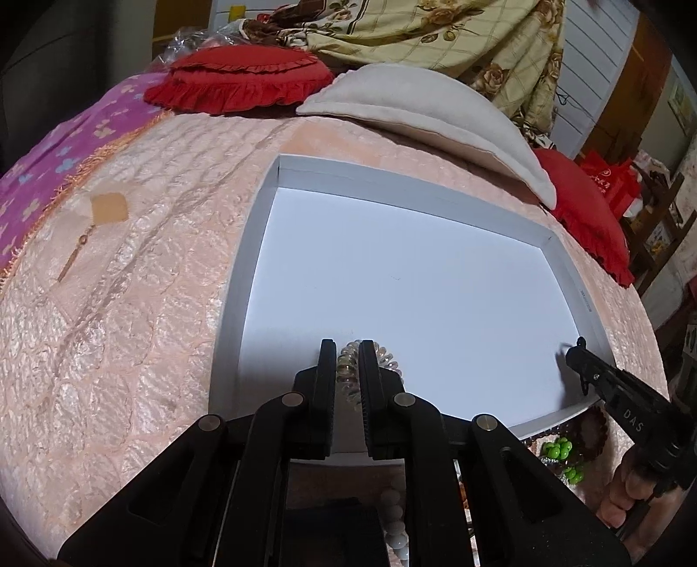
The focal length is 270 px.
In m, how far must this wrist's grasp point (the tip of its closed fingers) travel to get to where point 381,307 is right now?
0.052

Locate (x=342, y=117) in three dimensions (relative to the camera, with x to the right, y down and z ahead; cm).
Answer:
(-0.3, -23.6, 32.4)

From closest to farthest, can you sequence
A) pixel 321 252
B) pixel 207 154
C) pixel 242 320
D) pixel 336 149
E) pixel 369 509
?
pixel 369 509 → pixel 242 320 → pixel 321 252 → pixel 207 154 → pixel 336 149

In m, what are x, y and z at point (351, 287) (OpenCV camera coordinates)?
(0.005, 0.001, 0.175)

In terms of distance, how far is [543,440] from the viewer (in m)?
0.135

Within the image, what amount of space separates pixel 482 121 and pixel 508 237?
0.190m

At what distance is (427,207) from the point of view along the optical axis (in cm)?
24.1

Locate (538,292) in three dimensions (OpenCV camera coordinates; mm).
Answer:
(203, 6, 229)

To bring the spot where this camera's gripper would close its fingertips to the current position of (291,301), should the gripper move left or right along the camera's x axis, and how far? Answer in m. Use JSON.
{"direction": "left", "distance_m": 0.032}

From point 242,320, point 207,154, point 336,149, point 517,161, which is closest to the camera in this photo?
point 242,320

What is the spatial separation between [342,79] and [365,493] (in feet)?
1.547

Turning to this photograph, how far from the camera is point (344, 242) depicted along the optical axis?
0.198 m

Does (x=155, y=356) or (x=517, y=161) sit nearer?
(x=155, y=356)

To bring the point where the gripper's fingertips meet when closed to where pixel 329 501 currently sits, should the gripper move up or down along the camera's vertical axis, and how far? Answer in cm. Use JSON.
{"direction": "down", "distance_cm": 6.8}

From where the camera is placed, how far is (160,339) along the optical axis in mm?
121

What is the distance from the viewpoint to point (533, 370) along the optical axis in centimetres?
16.9

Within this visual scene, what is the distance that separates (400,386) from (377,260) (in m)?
0.118

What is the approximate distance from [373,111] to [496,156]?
188 millimetres

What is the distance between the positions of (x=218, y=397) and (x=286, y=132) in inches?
10.71

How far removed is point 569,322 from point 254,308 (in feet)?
1.010

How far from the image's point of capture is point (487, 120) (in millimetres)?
307

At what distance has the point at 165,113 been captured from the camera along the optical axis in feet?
0.951

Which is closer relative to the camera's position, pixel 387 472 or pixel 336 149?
pixel 387 472

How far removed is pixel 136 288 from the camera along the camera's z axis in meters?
0.128

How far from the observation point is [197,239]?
15.9cm

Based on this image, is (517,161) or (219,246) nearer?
(219,246)

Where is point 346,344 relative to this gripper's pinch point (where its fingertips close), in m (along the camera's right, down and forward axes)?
(0.001, -0.002, 0.020)
